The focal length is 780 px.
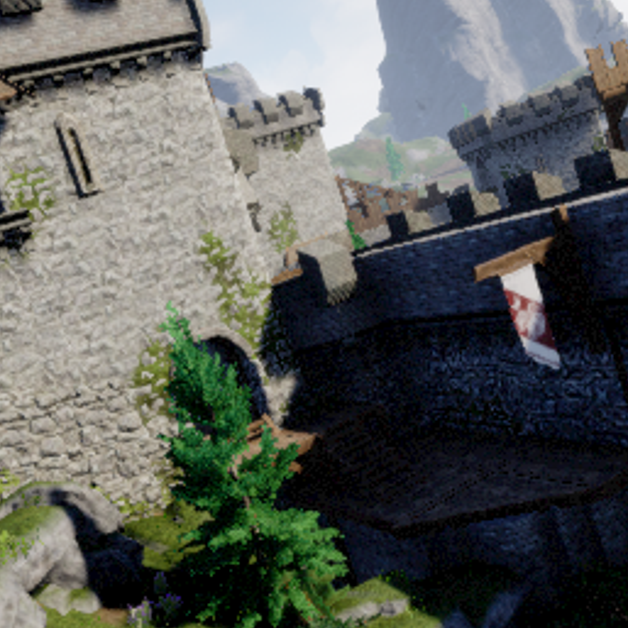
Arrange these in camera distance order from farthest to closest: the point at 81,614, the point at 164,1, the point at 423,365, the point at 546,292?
the point at 423,365, the point at 164,1, the point at 546,292, the point at 81,614

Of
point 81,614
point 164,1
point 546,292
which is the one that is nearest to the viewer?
point 81,614

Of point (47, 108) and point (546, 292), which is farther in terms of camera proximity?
point (47, 108)

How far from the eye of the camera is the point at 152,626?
1793 cm

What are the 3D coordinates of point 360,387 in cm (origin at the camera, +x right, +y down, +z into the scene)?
(156, 276, 2955)

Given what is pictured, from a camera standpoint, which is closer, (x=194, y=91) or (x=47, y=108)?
(x=47, y=108)

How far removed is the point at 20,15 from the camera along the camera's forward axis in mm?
24171

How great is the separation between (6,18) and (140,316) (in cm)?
1036

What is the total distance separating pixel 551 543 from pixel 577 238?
8.10 metres

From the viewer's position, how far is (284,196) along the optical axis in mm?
66557

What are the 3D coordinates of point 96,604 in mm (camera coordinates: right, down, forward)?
(-5307, 7003, 18214)

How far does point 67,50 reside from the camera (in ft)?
81.7

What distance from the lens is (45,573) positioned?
17.4 meters

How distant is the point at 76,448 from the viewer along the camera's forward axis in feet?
78.9

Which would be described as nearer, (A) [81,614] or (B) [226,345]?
(A) [81,614]

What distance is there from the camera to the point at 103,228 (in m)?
25.5

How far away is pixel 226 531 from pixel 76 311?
10201mm

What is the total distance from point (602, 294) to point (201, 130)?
14.4 meters

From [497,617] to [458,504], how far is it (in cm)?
387

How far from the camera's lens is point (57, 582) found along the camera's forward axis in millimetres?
18257

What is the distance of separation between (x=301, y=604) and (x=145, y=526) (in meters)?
7.47

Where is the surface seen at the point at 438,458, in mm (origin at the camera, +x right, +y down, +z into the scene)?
(3962, 4798, 26440)

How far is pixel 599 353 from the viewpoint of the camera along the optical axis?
21.8 m
